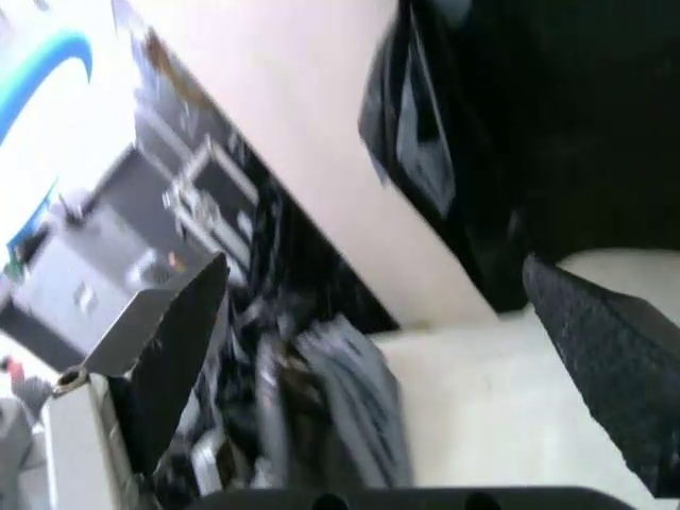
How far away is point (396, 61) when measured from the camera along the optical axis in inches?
13.88

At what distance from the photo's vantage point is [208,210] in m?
1.376

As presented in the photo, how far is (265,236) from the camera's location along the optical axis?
1389mm

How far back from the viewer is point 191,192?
1.348 meters

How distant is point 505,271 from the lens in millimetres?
462

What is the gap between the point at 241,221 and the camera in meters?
1.435

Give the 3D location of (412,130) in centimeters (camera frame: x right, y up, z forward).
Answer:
(8.0, 10.0, 36.2)

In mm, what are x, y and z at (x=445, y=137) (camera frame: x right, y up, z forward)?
(116, 95, 367)

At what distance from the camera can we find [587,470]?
20.09 inches

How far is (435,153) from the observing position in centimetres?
37.3

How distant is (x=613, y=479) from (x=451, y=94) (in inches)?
18.91

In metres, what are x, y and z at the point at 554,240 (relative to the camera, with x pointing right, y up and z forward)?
(0.269, 0.015, 0.423)

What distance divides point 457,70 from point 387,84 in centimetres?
7.0

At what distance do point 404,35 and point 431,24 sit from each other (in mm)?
29

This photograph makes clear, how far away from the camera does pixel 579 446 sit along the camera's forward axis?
529 millimetres
